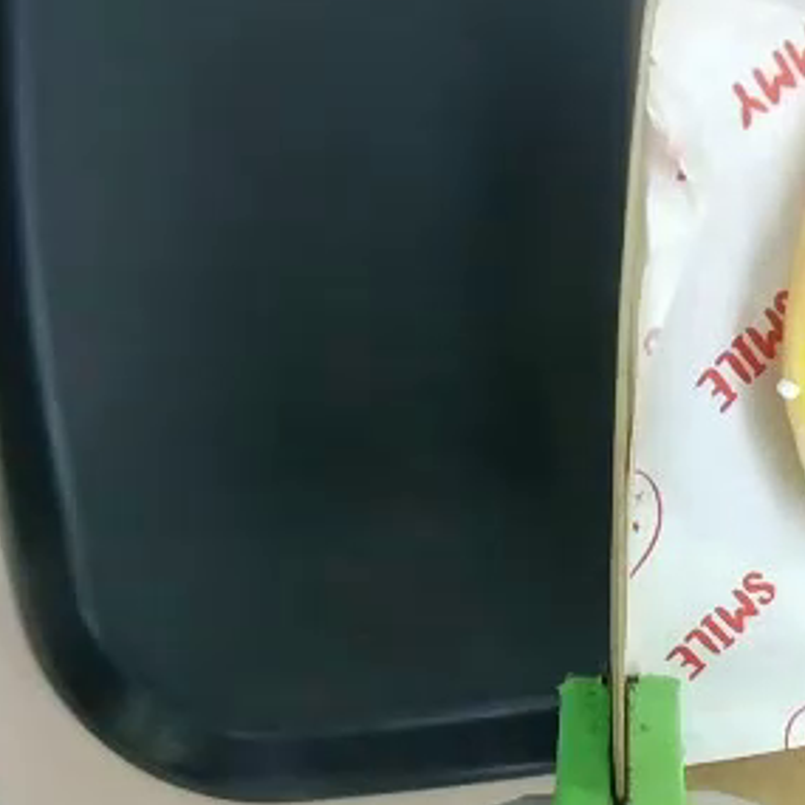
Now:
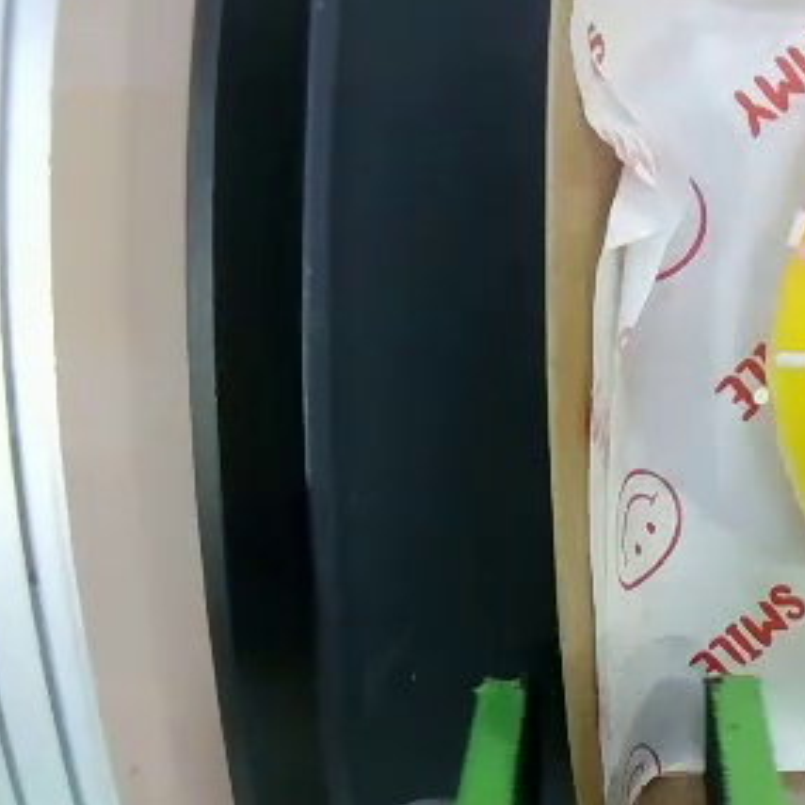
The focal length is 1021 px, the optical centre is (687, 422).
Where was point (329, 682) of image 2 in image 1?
[51, 411]
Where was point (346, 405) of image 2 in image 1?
[49, 207]
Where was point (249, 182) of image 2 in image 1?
out of view
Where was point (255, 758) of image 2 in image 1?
[2, 465]
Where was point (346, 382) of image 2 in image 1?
[48, 192]
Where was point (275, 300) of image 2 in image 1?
[2, 143]
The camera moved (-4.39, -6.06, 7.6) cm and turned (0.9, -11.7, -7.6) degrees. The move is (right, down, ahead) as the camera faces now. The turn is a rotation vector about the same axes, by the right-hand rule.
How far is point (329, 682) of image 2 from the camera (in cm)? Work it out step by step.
Match in image 1: (51, 411)
Lens distortion: too large to triangulate
Depth by eye ≈ 16.4 cm
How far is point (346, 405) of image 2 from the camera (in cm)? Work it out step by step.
Match in image 1: (49, 207)
Lens distortion: too large to triangulate
Depth by eye ≈ 15.3 cm
